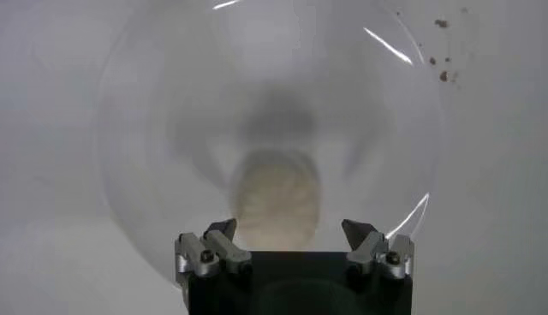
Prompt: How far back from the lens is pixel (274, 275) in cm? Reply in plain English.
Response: Roughly 14.3 centimeters.

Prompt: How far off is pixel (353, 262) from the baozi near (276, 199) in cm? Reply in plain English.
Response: 13.7 centimeters

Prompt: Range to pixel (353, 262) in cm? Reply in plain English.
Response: 14.8 centimeters, roughly.

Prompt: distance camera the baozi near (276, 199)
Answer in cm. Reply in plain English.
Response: Looks like 27.7 centimeters.

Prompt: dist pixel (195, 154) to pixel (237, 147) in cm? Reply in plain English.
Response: Best guess: 4.0 centimeters.

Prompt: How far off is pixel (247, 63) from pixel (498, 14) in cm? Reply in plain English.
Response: Just about 28.2 centimeters.

